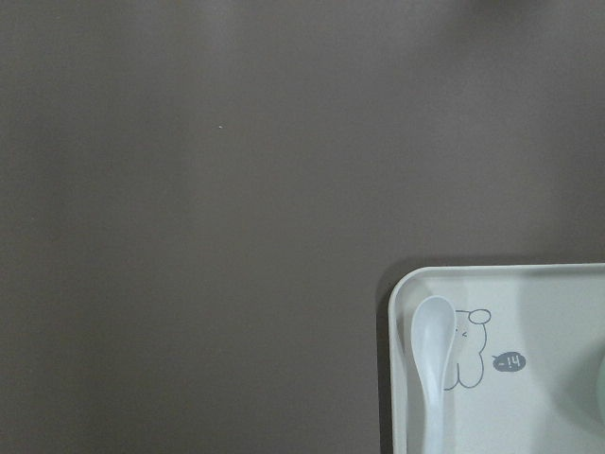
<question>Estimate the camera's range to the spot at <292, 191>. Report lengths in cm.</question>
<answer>About 35.3 centimeters</answer>
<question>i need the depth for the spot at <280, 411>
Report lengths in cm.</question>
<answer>About 33.7 centimeters</answer>
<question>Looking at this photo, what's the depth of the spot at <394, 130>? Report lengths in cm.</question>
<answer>About 36.7 centimeters</answer>
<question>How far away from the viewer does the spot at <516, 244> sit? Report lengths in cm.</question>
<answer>About 37.1 centimeters</answer>
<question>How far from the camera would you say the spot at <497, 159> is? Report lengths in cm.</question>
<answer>About 37.5 centimeters</answer>
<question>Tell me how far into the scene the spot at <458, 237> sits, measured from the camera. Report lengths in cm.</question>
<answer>About 36.5 centimeters</answer>
